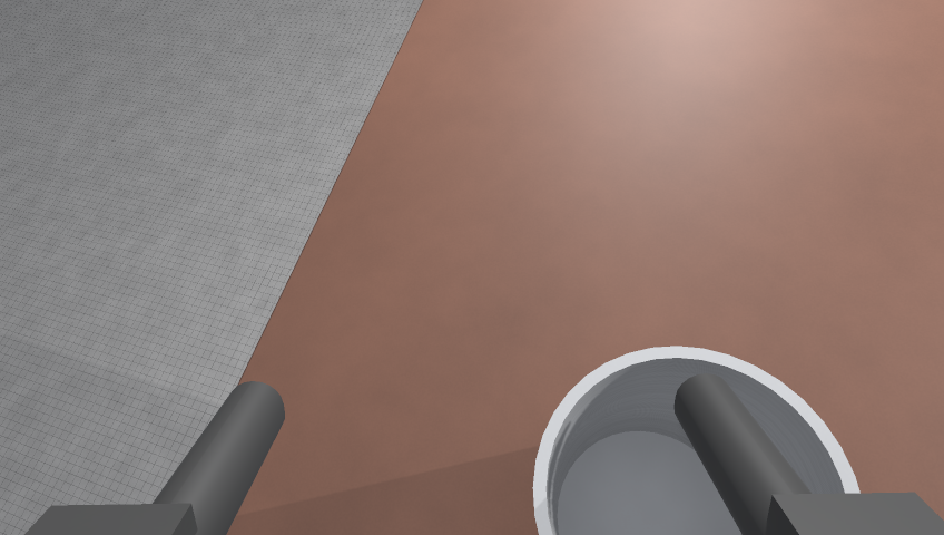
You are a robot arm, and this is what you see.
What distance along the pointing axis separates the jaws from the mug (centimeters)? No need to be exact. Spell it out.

Six centimetres.

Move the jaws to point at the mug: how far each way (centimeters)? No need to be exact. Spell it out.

Right: seven centimetres; down: six centimetres.

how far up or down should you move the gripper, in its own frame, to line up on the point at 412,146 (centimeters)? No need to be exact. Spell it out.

Up: three centimetres.

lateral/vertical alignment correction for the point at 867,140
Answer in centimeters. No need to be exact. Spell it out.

Right: eighteen centimetres; up: four centimetres.

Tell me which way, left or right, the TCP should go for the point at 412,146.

Left.

